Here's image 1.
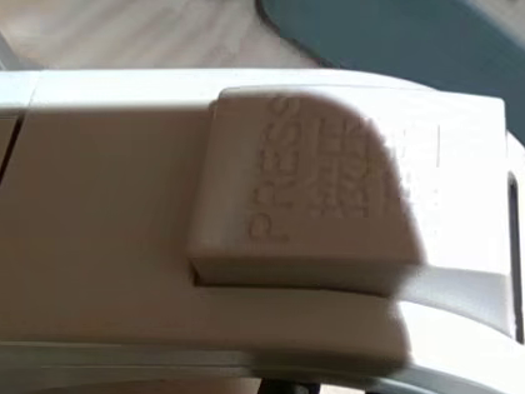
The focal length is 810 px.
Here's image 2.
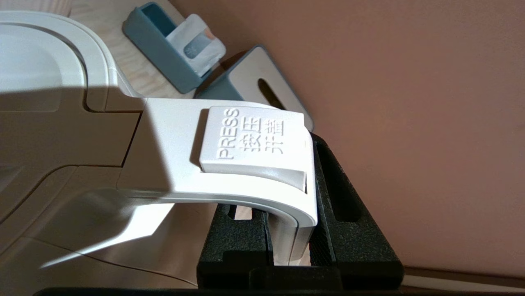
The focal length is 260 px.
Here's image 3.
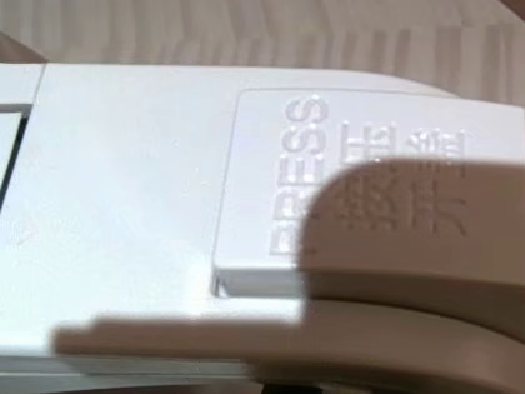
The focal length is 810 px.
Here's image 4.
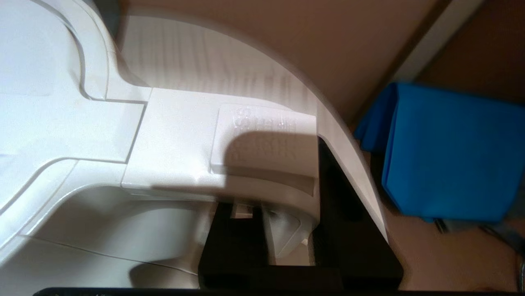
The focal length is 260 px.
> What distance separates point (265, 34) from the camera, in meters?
Approx. 0.448m
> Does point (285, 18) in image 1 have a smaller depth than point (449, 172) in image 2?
Yes
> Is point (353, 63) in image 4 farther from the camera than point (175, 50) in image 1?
Yes
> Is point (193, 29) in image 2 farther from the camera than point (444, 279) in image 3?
Yes
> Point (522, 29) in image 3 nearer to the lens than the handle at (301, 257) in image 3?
No
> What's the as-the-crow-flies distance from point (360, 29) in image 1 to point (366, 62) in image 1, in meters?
Approx. 0.020m
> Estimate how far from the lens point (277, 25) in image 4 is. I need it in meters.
Approx. 0.435m
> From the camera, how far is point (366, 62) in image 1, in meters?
Approx. 0.373m
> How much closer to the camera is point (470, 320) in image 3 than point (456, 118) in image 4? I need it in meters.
0.410m
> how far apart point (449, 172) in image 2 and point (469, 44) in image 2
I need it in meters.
Approx. 0.232m
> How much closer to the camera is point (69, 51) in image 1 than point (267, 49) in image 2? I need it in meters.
0.076m
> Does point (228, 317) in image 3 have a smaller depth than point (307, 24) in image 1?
Yes
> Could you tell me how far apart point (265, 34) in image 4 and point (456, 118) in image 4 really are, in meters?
Approx. 0.382m
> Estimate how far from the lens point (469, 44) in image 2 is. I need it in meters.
Approx. 0.324m
